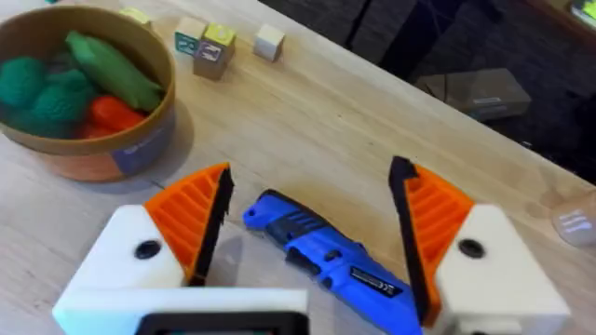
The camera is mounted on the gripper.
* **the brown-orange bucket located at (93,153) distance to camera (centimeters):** 26.2
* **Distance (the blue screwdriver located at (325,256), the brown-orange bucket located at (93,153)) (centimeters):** 21.3
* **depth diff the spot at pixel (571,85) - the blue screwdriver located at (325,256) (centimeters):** 180.4
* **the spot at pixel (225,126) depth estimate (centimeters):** 41.4
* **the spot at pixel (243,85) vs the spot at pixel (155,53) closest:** spot at pixel (155,53)
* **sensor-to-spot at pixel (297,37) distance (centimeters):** 53.5
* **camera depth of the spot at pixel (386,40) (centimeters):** 189.6
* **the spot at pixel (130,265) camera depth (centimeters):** 11.2
